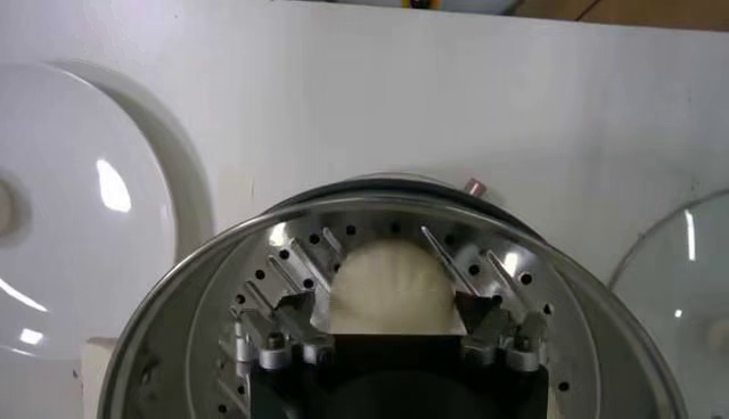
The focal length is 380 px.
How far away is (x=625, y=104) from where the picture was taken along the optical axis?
0.35m

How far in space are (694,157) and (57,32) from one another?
0.64m

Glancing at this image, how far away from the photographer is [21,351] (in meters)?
0.43

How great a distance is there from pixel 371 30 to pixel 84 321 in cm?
44.9

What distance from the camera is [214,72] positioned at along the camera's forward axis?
0.38 m

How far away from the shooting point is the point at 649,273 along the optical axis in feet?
1.22

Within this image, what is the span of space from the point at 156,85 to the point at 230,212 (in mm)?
149

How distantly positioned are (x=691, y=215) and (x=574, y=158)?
12.4cm

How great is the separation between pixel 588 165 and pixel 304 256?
29.1 cm

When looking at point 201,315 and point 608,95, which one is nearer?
point 201,315

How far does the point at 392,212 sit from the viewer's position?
23.4 centimetres

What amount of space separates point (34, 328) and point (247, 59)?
1.289 feet

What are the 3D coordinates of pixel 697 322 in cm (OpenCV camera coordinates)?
(33.0, 10.9, 37.6)

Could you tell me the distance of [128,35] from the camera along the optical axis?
1.248 ft

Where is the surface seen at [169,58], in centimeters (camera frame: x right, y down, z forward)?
(-20.3, -15.8, 38.1)

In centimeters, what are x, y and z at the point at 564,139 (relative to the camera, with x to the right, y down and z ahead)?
(18.9, -7.2, 36.3)

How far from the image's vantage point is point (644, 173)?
1.186 ft

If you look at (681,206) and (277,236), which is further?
(681,206)

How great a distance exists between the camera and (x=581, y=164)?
36.5 centimetres

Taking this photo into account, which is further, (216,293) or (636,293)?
(636,293)

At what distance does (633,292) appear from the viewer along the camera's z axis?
1.235ft
